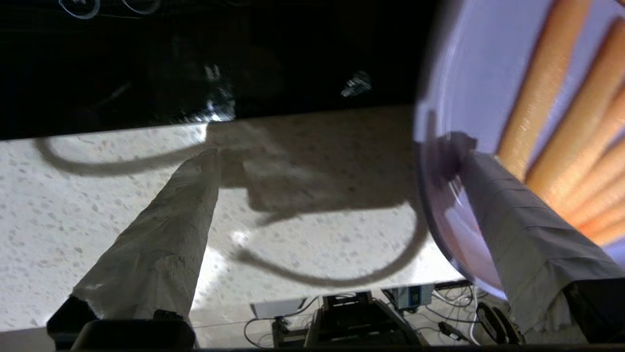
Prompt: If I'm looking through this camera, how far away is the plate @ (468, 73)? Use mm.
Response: 118

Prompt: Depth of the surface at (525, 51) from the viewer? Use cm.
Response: 11.5

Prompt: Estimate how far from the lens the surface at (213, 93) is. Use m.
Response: 0.121

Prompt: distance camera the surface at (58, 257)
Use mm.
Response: 149

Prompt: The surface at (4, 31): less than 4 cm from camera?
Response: No

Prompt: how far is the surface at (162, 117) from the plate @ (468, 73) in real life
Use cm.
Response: 11.8

